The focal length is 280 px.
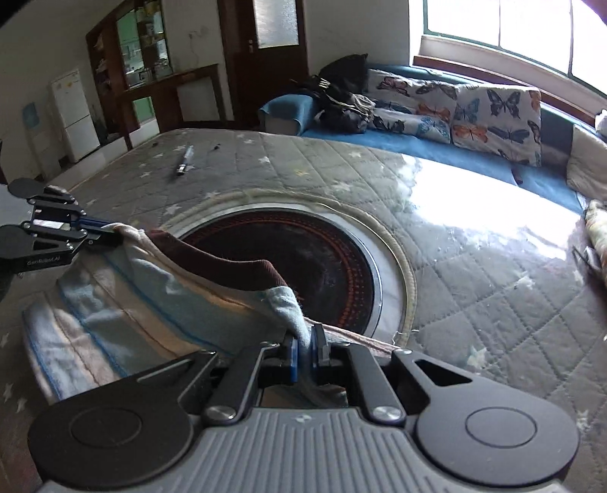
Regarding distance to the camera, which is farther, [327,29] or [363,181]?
[327,29]

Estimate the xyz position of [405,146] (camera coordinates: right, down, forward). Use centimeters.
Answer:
(50.5, -57.2, 124.6)

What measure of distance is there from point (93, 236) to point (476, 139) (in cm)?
171.6

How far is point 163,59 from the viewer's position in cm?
214.9

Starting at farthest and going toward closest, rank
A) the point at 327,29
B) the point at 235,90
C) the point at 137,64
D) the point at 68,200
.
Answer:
1. the point at 137,64
2. the point at 235,90
3. the point at 327,29
4. the point at 68,200

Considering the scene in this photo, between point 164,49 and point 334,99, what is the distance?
277.5 cm

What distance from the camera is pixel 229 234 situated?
0.996ft

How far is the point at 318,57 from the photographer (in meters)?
1.714

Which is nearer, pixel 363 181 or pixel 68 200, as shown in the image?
pixel 68 200

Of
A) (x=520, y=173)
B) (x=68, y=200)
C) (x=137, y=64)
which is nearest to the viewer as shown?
(x=68, y=200)

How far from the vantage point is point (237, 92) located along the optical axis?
7.708 ft

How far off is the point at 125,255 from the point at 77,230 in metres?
0.063

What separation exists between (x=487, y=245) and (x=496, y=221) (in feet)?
0.194

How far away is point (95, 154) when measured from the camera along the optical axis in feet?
10.303

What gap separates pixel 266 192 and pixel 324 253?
13.8 centimetres

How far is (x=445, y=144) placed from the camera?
1300 mm

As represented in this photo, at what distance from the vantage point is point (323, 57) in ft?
5.568

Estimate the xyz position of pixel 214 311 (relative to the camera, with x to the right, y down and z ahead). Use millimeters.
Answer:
(-55, 30, 169)

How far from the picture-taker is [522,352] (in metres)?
0.168

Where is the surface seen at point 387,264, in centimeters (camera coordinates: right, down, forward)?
(7.7, 0.1, 25.1)

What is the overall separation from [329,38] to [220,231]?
204.9cm

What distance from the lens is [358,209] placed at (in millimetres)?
314

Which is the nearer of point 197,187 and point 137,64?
point 197,187
